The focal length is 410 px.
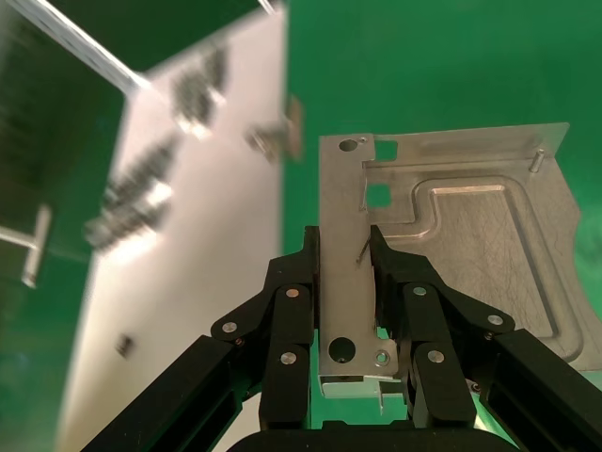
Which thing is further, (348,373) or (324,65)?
(324,65)

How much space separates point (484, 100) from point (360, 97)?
117mm

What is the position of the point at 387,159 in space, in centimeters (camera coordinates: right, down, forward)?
(4.4, -3.4, 20.9)

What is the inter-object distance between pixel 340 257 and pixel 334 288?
0.043ft

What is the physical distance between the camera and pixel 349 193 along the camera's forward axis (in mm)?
174

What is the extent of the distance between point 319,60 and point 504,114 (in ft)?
0.689

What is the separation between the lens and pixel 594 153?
284mm

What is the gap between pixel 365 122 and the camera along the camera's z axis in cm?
38.9

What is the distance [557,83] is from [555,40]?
0.042 meters

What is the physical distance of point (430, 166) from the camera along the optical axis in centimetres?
20.9

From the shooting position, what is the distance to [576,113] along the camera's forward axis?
11.78 inches

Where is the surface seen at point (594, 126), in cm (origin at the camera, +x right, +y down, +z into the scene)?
(21.5, -7.3, 29.0)

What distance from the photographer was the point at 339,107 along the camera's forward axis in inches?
16.18

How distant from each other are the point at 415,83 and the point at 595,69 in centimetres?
14.1

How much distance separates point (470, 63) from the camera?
1.170 ft

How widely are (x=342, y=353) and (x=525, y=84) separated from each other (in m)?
0.298

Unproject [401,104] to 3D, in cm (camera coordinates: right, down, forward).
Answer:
(9.3, -11.2, 37.7)

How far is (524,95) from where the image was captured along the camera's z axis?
0.323 metres

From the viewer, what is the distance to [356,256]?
0.512 ft

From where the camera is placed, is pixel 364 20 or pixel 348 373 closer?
pixel 348 373
